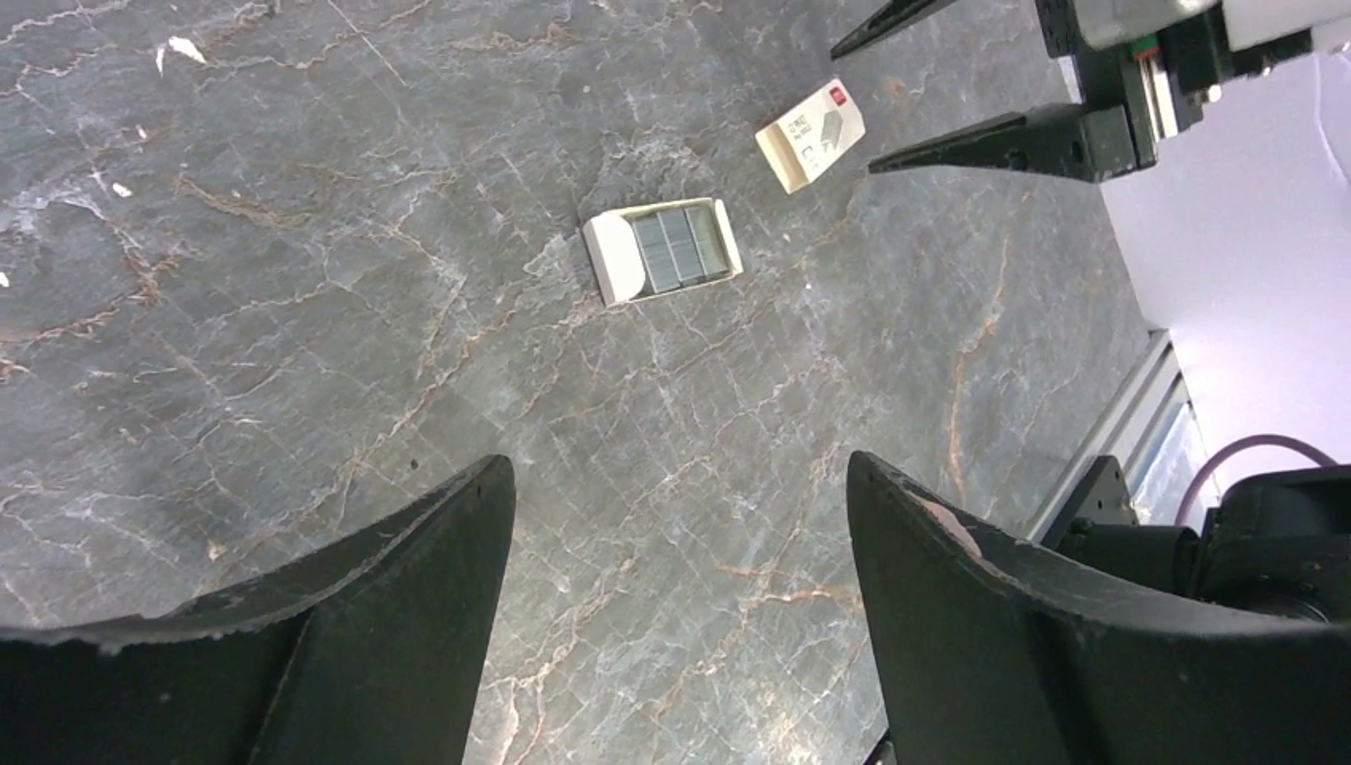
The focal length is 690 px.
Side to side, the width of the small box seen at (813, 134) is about 3.0 centimetres.
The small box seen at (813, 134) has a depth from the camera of 30.6 centimetres.
